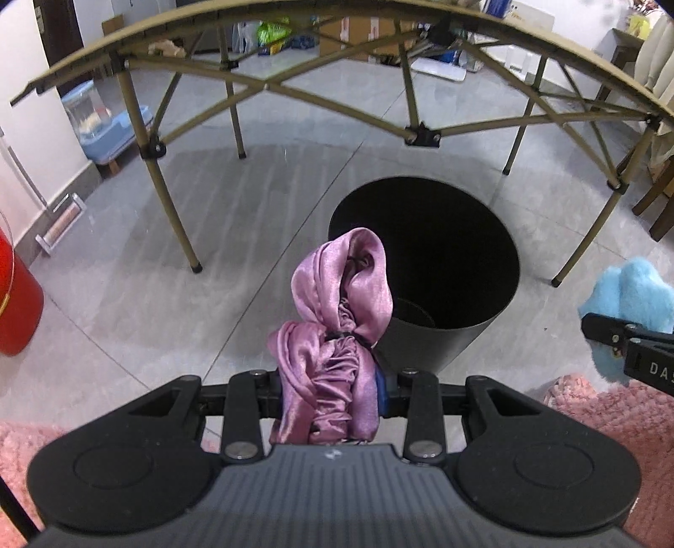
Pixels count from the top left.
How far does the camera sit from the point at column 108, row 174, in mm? About 875 millimetres
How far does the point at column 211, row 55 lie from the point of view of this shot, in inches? About 67.8 inches
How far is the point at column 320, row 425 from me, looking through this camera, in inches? About 4.0 inches
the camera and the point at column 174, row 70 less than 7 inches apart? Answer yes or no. No
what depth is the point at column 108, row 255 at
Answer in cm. About 66.7 centimetres
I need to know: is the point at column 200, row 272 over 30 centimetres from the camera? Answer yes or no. Yes
